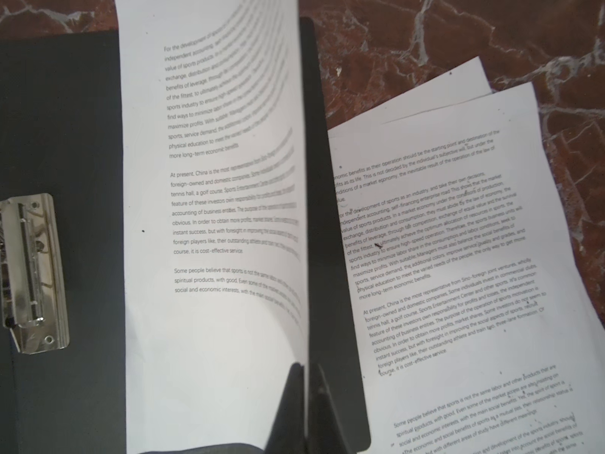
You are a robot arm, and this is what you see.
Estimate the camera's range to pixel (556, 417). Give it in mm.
about 199 millimeters
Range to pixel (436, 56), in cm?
about 21.1 centimeters
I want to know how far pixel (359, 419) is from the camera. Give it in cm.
about 18.7 centimeters
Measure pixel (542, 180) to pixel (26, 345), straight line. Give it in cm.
about 39.9 centimeters
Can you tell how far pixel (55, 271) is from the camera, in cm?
about 17.5 centimeters
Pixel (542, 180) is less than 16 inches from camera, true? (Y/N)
Y
